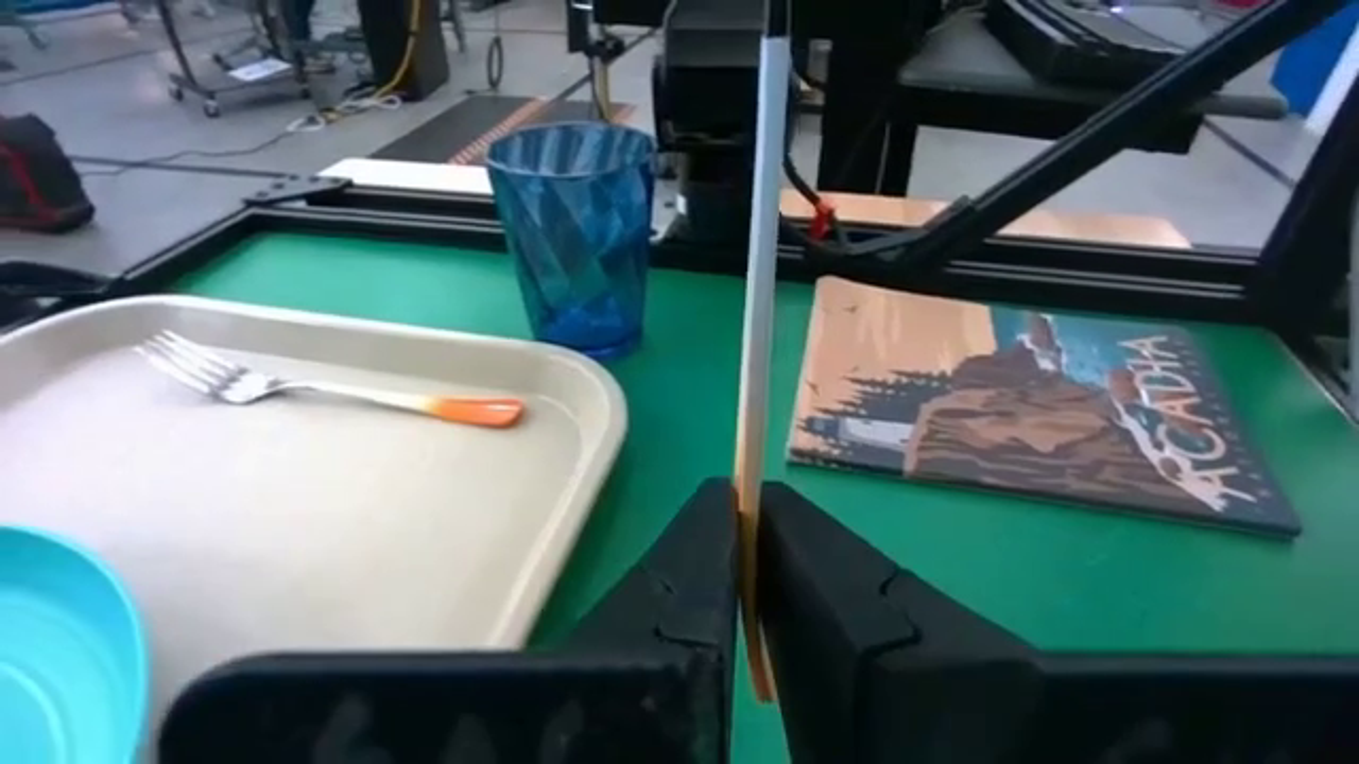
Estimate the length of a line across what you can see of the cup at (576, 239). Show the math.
Real size ~ 7.3 cm
Edges: (509, 236), (648, 243)
Size in pixels = sqrt((648 - 509)**2 + (243 - 236)**2) = 139 px
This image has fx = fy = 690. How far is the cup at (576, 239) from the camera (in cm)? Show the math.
Distance from the camera = focal length * real size / size in pixels = 690 * 7.3 / 139 = 36.2 cm
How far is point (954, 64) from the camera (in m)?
0.75
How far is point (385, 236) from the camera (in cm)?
52.3
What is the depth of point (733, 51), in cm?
38.7
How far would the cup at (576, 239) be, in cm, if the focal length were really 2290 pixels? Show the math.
Distance from the camera = focal length * real size / size in pixels = 2290 * 7.3 / 139 = 120.3 cm
